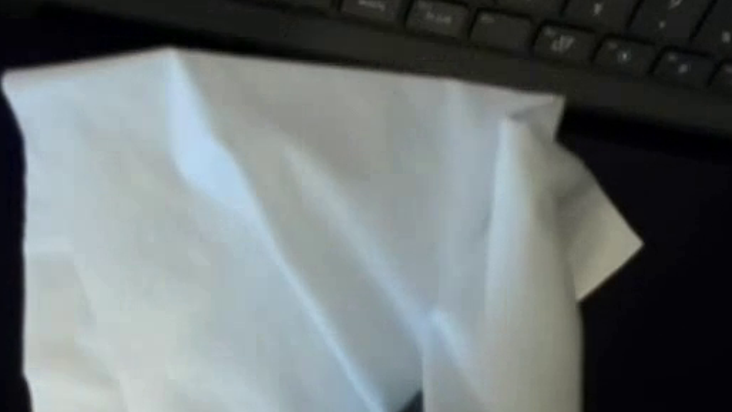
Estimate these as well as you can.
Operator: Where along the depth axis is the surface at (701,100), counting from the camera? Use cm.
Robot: 31.5cm.
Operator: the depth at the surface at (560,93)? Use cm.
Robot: 30.4cm.
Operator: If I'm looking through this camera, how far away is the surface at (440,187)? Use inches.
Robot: 6.7in.
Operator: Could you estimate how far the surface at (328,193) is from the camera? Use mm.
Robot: 172mm.
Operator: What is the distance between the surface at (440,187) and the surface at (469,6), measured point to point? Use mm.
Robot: 124mm.
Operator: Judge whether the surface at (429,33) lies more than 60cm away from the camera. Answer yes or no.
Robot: No.
